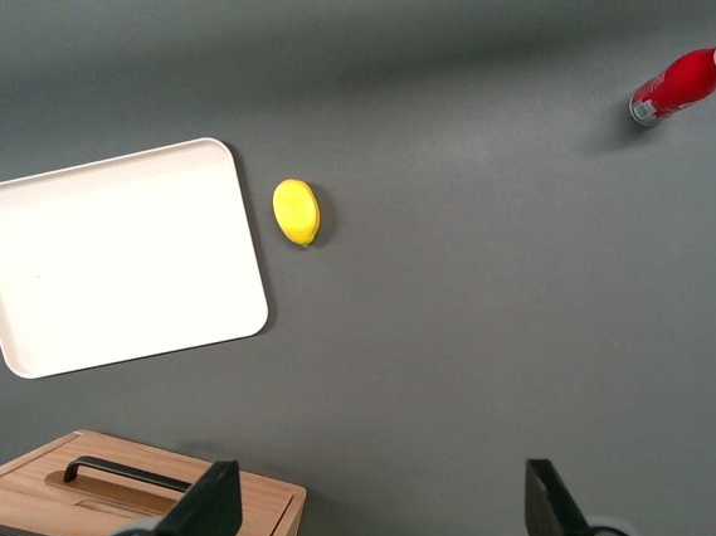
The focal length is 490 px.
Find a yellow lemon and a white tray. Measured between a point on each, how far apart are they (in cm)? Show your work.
Yellow lemon: at (295, 201), depth: about 61.3 cm
White tray: at (130, 263), depth: about 66.1 cm
Gap across the image: about 25.0 cm
Depth gap = 66.1 - 61.3 = 4.8 cm
Distance = sqrt(gap across the image^2 + depth gap^2) = sqrt(25.0^2 + 4.8^2) = 25.5 cm
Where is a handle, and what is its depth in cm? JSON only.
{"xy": [139, 474], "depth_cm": 56.1}
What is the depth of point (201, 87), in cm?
63.7
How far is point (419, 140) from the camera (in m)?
0.642
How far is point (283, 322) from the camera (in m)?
0.668
